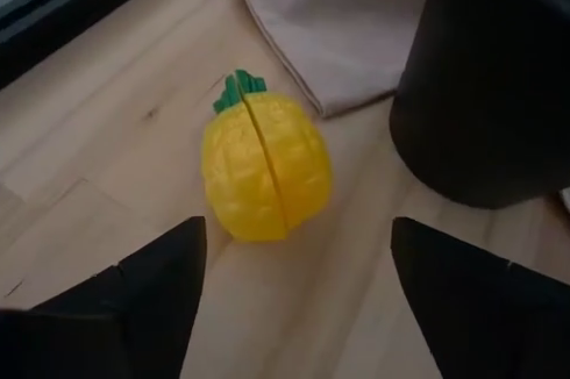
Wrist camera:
8cm wide hole, the yellow plastic pineapple at 266,169 pass or not
(yes/no)
Answer:
yes
What depth would a depth sensor at the camera report for the yellow plastic pineapple at 266,169?
Answer:
roughly 12.1cm
